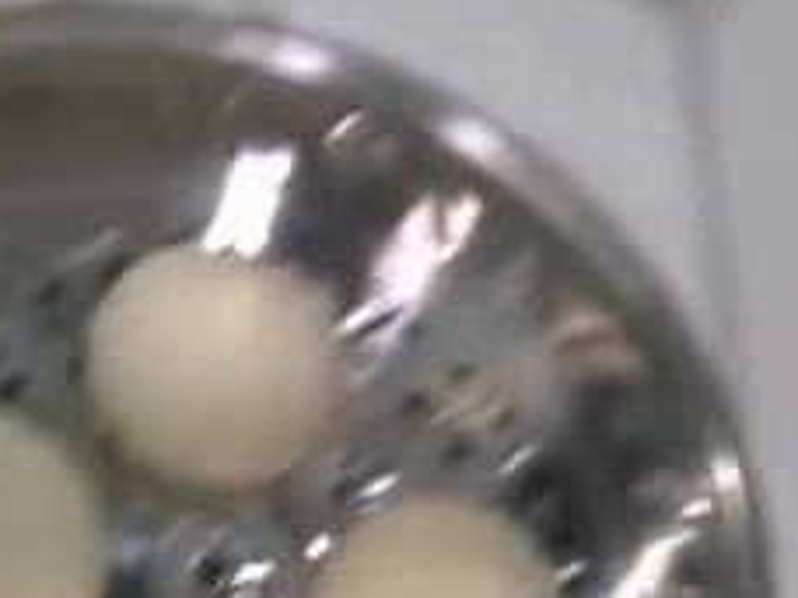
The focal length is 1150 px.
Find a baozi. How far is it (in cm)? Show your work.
Position in the image: (211, 368)
Edge pixels: (88, 342), (334, 398)
Apparent size = sqrt((334 - 88)**2 + (398 - 342)**2) = 252 px
True size ~ 7.2 cm
Depth = focal length * true size / apparent size = 1150 * 7.2 / 252 = 32.9 cm
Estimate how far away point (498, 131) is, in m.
0.368
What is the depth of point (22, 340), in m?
0.349
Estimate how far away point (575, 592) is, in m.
0.376
